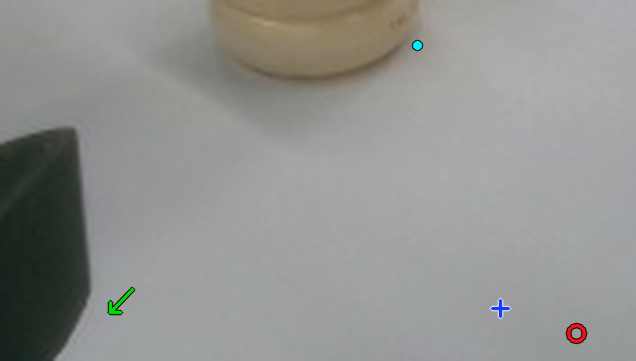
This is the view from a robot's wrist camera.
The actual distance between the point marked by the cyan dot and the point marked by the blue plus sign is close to 0.159 m.
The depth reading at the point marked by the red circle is 0.252 m.
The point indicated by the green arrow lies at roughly 0.273 m from the camera.
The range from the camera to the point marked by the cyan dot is 0.378 m.
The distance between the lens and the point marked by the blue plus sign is 0.261 m.
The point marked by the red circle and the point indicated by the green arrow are 0.154 m apart.
